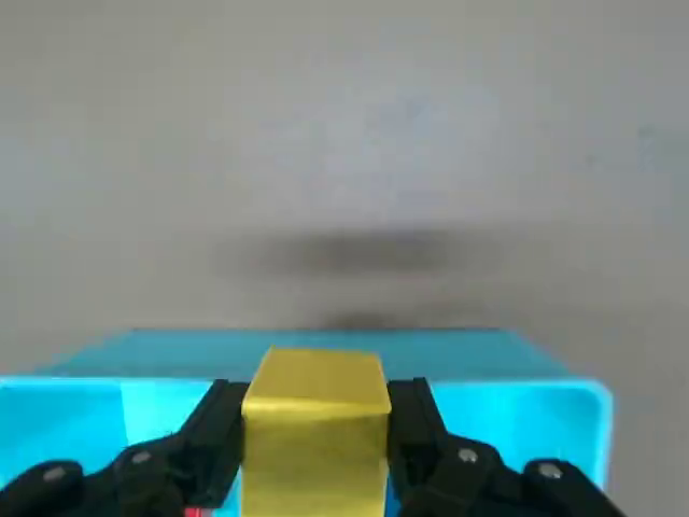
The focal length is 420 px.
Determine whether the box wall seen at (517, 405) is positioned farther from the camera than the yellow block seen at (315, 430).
yep
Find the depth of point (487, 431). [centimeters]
31.2
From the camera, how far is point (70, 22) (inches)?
11.0
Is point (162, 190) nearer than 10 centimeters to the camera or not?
nope
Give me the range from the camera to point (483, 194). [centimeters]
28.5
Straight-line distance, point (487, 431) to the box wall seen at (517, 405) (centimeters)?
3.5
